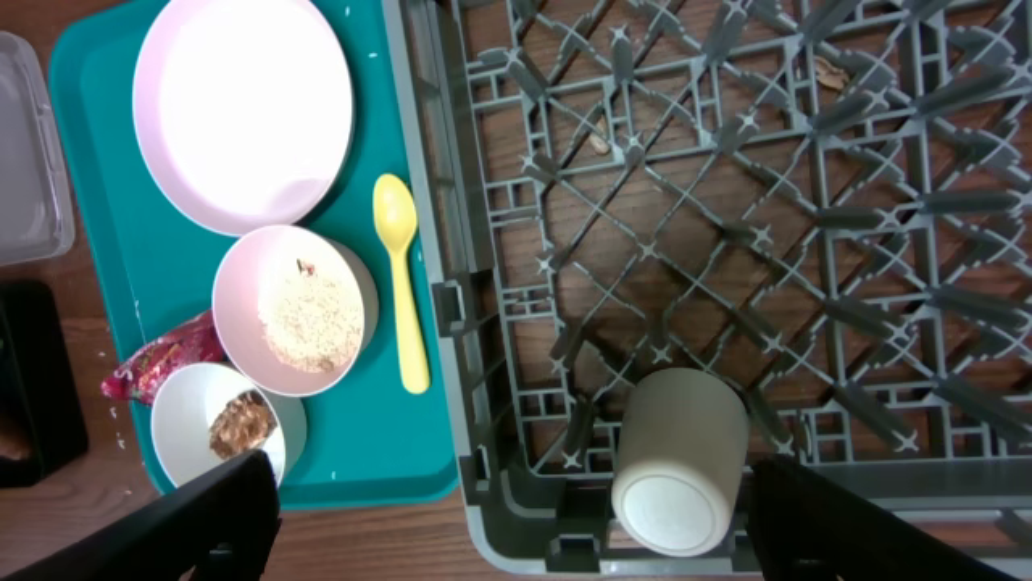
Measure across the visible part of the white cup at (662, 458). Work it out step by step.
Actual size ≈ 6.1 cm
Endpoints: (618, 451), (741, 473)
Apparent size = sqrt((741 - 618)^2 + (473 - 451)^2) = 125 px
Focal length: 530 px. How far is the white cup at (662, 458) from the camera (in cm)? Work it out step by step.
Depth = focal length * actual size / apparent size = 530 * 6.1 / 125 = 25.9 cm
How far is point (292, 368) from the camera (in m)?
0.391
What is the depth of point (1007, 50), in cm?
26.7
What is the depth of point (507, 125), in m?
0.346
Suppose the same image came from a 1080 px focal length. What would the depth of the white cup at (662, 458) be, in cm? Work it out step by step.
Depth = focal length * actual size / apparent size = 1080 * 6.1 / 125 = 52.7 cm
